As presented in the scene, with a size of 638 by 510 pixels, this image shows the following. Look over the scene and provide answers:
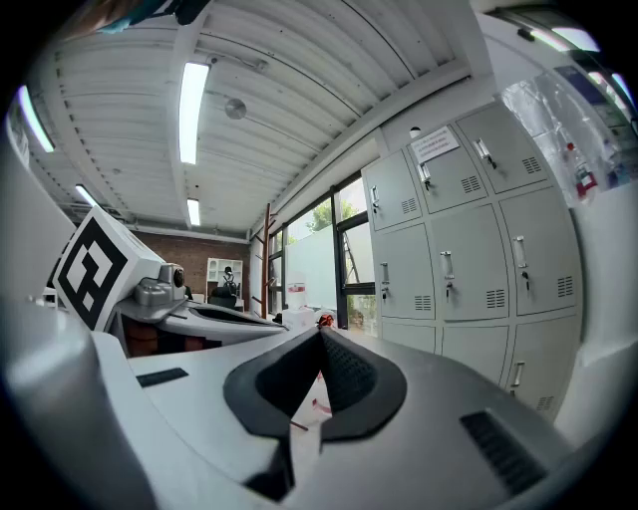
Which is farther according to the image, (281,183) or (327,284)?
(281,183)

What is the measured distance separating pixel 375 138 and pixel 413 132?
868 millimetres

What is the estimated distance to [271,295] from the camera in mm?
3679

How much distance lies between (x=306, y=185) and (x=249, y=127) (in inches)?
45.51

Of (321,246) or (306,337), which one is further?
(321,246)

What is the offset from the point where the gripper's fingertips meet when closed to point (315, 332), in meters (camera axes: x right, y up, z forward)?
(0.003, -0.002, -0.008)

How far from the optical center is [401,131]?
1105mm

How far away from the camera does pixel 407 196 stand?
2.151 ft

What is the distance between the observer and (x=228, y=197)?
265.0 centimetres

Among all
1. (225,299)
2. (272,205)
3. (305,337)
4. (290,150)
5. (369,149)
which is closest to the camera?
(305,337)

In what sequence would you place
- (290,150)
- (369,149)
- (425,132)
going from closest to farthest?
(425,132), (369,149), (290,150)

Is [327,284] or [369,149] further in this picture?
[327,284]

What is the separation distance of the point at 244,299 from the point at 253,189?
9.921 feet

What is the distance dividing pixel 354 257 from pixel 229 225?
3643 mm

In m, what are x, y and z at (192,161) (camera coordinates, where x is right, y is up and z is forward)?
(-1.558, 1.123, 1.330)

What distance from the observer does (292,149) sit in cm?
181.4

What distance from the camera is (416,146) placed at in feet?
1.990

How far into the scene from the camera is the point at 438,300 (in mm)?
510

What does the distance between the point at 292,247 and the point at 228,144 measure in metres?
2.116

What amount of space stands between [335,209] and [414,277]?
164.2cm

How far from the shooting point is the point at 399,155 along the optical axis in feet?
2.257

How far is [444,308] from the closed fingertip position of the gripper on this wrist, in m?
0.645

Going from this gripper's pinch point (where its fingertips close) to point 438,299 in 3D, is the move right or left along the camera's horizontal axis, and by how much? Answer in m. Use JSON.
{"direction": "right", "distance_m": 0.482}

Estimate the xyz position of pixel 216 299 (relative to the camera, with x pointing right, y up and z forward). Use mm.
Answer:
(-1665, -722, 2076)

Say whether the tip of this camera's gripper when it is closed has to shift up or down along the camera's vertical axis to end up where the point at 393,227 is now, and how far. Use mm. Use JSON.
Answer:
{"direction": "up", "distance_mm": 186}

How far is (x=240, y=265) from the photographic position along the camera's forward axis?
160.75 inches

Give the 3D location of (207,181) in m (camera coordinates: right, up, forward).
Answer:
(-1.951, 1.248, 2.093)
